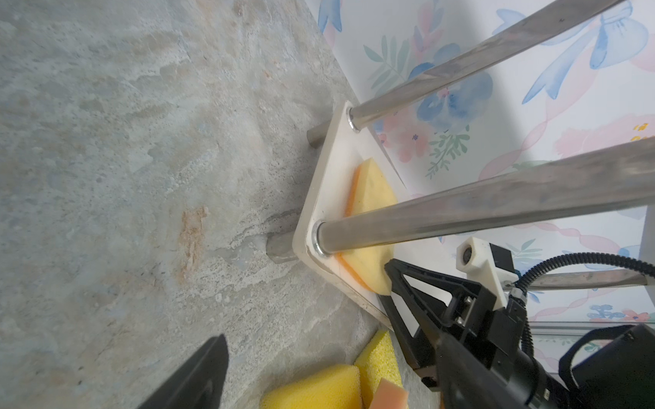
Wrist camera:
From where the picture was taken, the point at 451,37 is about 423 millimetres away.
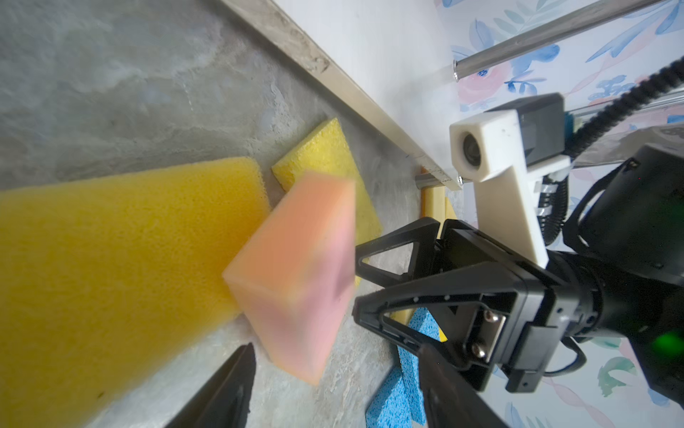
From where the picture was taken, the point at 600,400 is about 513 millimetres away.
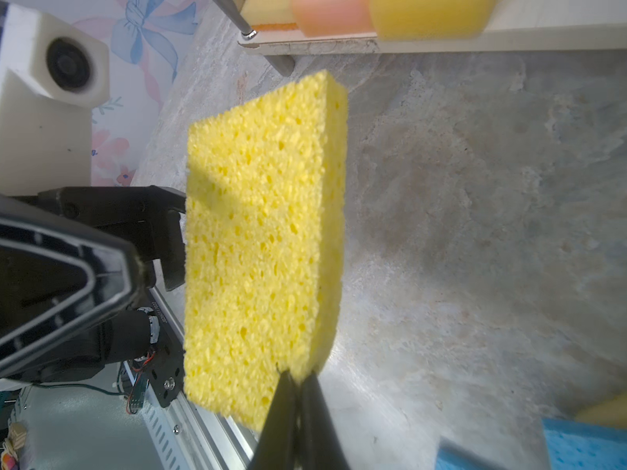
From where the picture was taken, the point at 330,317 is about 88 millimetres away.
